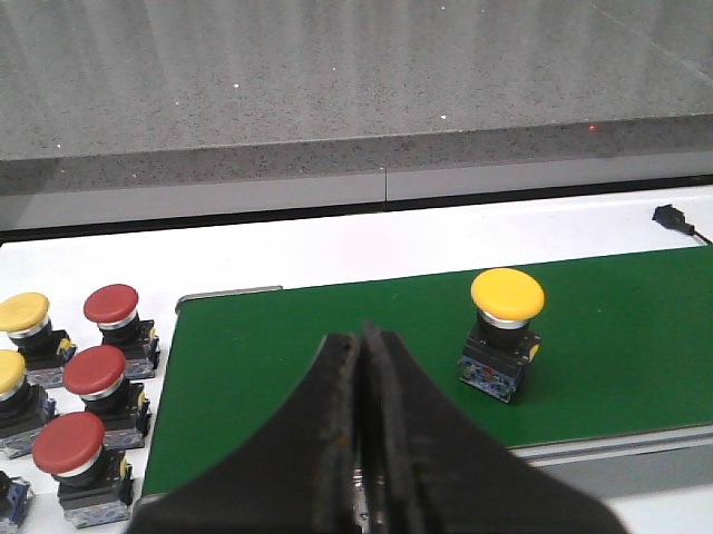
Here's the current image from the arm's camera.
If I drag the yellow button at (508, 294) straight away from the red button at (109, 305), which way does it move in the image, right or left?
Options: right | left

right

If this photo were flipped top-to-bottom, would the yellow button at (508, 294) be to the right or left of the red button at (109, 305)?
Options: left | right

right

